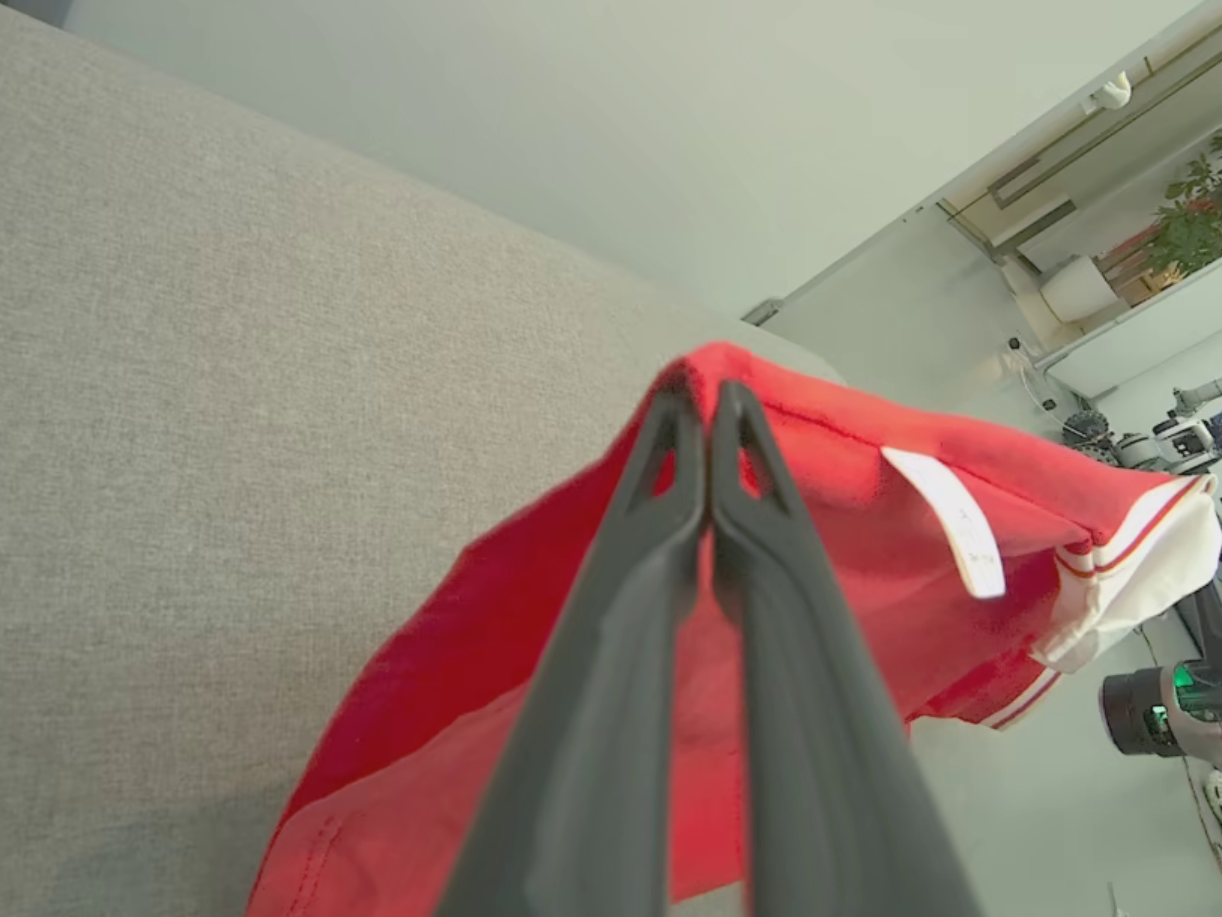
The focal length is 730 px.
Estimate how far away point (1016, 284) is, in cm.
466.8
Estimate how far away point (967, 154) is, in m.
0.967
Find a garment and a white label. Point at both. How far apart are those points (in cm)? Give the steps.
Garment: at (1104, 532), depth ≈ 11.9 cm
White label: at (970, 535), depth ≈ 11.3 cm
Offset across the image ≈ 2.5 cm
Depth offset = 11.9 - 11.3 = 0.6 cm
Straight-line distance = √(offset across the image² + depth offset²) = √(2.5² + 0.6²) = 2.6 cm
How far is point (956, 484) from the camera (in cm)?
11.3
